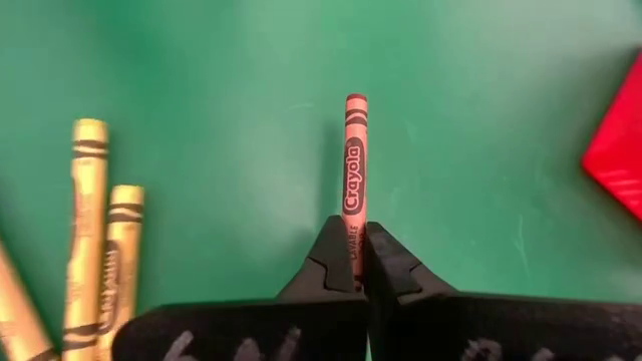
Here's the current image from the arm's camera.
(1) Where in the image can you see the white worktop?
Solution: Not in this picture.
(2) Measure how much further back the surface at [575, 46] is relative to the red-brown crayon @ [353, 164].
Solution: 9.8 centimeters.
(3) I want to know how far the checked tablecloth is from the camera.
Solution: Can't see any checked tablecloth.
